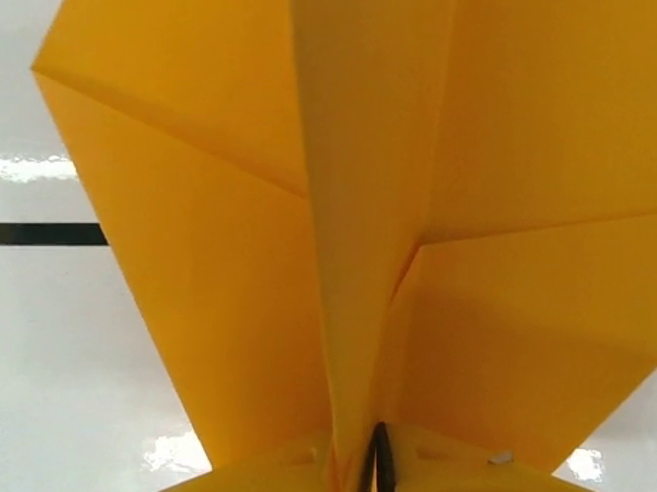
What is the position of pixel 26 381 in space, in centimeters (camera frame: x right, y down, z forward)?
(-5.6, 2.5, 10.6)

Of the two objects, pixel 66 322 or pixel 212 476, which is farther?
pixel 66 322

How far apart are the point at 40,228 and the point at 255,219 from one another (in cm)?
3.7

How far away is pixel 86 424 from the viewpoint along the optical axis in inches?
4.21

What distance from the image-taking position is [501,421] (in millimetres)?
95

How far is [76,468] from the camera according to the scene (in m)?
0.11

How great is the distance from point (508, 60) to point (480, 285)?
34 millimetres

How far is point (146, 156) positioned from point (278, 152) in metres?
0.02

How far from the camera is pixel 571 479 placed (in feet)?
0.33

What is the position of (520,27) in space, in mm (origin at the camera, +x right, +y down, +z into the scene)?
(27, -31, 78)

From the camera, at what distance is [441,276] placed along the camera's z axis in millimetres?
90

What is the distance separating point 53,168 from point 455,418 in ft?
0.26

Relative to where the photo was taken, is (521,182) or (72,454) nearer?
(521,182)

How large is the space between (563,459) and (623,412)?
1.3cm

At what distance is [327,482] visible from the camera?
2.80 inches

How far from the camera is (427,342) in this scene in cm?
9.3

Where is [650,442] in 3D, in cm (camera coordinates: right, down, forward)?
(5.7, 3.5, 9.6)

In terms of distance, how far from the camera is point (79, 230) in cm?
9.8

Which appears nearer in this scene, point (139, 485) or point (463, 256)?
point (463, 256)

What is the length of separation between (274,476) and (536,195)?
2.15 inches

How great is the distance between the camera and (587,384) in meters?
0.09
